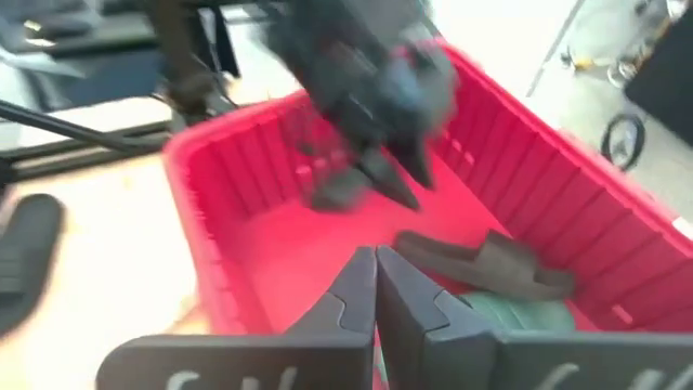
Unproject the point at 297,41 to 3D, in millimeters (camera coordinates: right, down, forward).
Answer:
(-30, -104, 233)

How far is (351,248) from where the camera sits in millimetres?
565

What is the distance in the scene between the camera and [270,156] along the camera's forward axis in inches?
20.36

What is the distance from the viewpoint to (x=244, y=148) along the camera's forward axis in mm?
483

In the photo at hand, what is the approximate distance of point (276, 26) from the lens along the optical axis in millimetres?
243

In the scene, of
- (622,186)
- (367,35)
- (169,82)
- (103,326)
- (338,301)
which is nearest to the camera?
(338,301)

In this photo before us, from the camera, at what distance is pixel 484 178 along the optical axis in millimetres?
554

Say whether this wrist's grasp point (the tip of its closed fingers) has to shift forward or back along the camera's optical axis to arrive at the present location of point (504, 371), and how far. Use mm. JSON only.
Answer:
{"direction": "back", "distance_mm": 71}

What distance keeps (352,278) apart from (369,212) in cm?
52.3

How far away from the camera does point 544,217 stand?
473 mm

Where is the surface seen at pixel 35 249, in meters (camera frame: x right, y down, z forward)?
(-0.470, 0.080, 0.531)

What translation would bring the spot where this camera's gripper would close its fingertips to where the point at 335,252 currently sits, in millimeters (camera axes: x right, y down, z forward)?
(-23, 70, 451)

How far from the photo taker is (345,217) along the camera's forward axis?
23.54 inches

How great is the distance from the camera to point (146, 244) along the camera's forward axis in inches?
22.88

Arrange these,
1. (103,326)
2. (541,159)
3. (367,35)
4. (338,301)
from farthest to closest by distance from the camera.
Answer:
1. (103,326)
2. (541,159)
3. (367,35)
4. (338,301)

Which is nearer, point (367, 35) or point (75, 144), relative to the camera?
point (367, 35)

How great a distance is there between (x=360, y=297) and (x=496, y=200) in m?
0.537

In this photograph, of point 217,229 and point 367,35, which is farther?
point 217,229

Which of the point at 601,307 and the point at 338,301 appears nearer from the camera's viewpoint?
the point at 338,301

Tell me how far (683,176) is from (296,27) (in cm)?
181.7

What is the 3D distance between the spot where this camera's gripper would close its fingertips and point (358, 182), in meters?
0.182

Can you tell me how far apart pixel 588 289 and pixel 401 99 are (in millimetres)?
395

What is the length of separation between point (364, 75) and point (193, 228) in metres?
0.242

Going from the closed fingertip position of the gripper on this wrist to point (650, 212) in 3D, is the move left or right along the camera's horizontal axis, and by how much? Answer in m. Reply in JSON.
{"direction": "right", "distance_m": 0.295}

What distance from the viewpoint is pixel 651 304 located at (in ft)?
1.258

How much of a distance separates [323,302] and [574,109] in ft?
6.062

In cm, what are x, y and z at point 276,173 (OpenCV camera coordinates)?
(-10.4, -3.7, 55.2)
